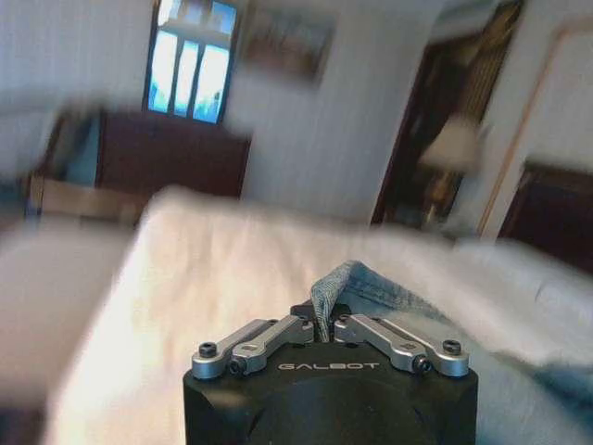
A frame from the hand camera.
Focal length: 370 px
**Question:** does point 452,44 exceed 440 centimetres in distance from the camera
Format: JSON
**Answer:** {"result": false}

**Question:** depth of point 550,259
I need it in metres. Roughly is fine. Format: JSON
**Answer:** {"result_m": 2.01}

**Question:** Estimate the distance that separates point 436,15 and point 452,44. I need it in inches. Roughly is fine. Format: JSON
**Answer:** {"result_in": 19}

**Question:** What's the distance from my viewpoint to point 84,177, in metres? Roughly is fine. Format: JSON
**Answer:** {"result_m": 3.23}

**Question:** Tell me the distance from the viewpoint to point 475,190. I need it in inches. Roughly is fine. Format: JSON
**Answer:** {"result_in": 104}

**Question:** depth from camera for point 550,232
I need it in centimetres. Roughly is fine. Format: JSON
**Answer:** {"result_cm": 203}

